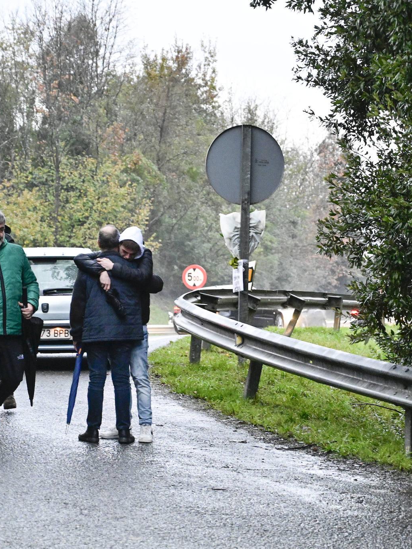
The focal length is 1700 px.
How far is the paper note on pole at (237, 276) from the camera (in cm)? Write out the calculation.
Opposite edges: (238, 260), (238, 292)
True span: about 37.6 cm
Apparent span = 292 - 260 = 32 px
Distance from the camera = focal length * true span / apparent span = 1700 * 37.6 / 32 = 1997.5 cm
